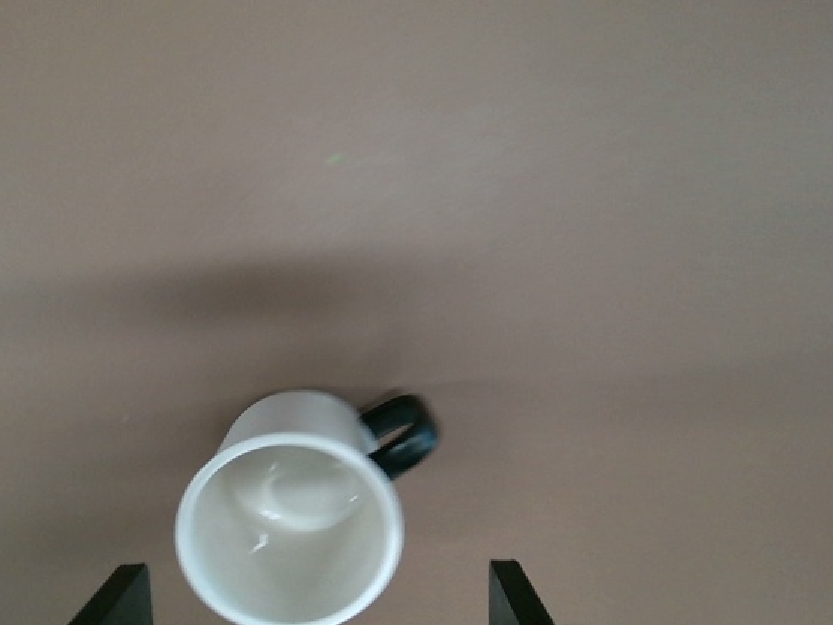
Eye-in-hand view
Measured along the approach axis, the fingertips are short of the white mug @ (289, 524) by 16.4 cm.
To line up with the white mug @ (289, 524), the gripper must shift left.
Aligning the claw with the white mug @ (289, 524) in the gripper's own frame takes 2.7 cm left and 5.3 cm down.
